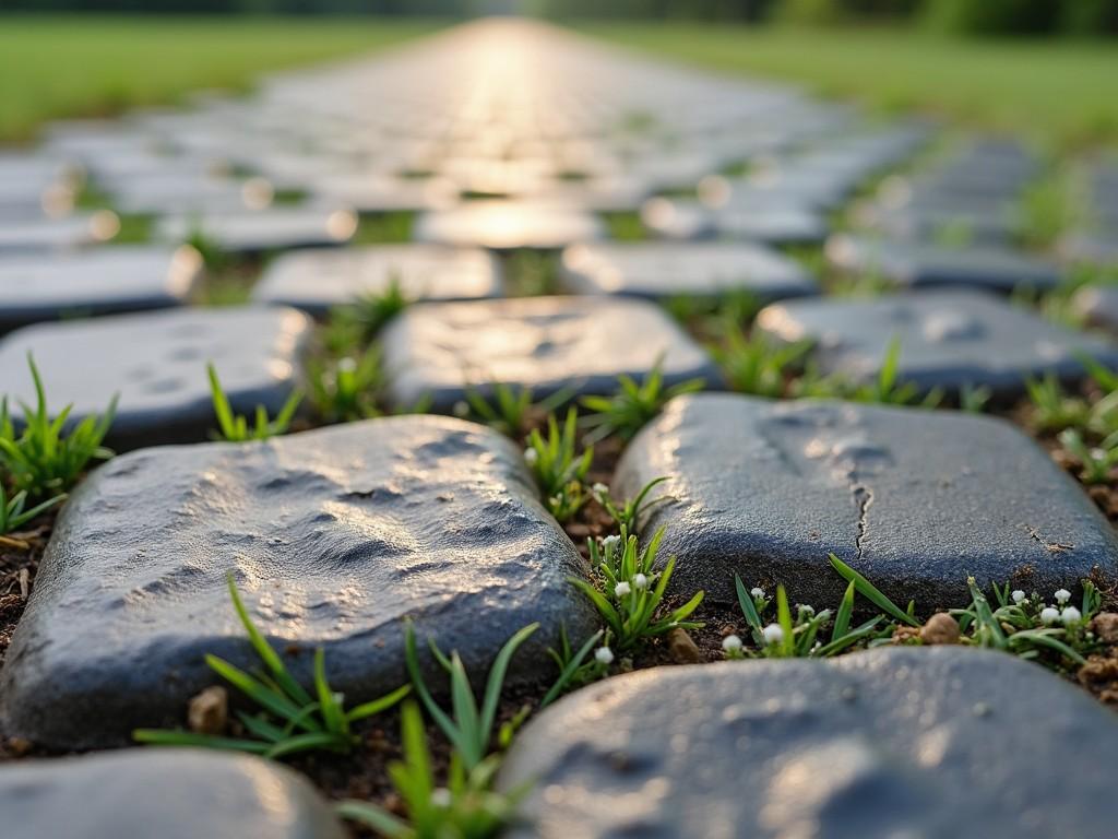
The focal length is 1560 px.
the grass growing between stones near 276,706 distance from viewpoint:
42.4 cm
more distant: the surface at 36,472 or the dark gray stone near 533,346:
the dark gray stone near 533,346
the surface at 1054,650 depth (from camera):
46.0 cm
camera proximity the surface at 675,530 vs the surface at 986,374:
the surface at 675,530
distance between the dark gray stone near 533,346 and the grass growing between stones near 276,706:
27.8 cm
